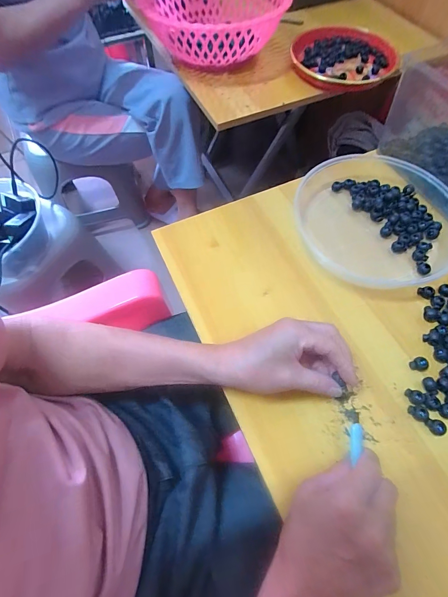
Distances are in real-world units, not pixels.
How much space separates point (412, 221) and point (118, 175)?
2.545 feet

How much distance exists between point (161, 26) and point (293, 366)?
0.694 m

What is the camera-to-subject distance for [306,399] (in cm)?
35.7

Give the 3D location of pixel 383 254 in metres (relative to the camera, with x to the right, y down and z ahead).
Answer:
(0.232, -0.063, 0.458)

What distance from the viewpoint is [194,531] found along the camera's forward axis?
0.348 metres

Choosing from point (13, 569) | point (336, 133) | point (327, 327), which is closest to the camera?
point (13, 569)

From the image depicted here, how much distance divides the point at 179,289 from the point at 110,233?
81.6 centimetres

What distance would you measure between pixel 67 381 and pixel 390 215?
0.481 m

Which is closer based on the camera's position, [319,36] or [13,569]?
[13,569]

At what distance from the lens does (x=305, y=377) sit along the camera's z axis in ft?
1.027

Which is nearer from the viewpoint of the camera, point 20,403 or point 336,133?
point 20,403

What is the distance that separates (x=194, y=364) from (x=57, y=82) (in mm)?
763

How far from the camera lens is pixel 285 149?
983mm

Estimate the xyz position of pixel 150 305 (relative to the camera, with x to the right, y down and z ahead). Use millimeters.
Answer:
(-102, 10, 439)

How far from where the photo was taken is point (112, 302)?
0.415 m

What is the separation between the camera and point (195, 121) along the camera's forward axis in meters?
0.706

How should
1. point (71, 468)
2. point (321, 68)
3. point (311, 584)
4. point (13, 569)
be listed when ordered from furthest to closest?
point (321, 68) > point (71, 468) > point (311, 584) > point (13, 569)

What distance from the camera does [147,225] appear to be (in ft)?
3.697

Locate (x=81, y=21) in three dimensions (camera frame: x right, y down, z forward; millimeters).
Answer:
(-291, -565, 642)

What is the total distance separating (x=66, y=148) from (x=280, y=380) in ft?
2.584

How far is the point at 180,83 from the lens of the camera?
0.668 m

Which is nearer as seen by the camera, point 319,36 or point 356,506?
point 356,506

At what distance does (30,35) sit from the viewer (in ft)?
2.018
